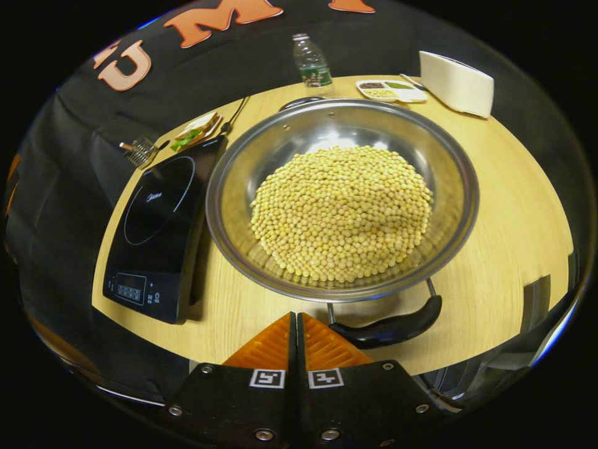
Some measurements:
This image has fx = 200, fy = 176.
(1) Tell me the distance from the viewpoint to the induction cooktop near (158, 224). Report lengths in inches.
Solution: 9.0 inches or so.
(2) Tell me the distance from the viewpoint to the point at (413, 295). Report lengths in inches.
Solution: 6.0 inches or so.
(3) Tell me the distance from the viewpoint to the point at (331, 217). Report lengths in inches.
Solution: 7.8 inches or so.
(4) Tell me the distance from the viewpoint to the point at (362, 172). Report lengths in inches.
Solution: 8.4 inches or so.
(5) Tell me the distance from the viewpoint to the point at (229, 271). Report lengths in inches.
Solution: 8.5 inches or so.
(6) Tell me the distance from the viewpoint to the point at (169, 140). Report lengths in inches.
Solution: 19.8 inches or so.
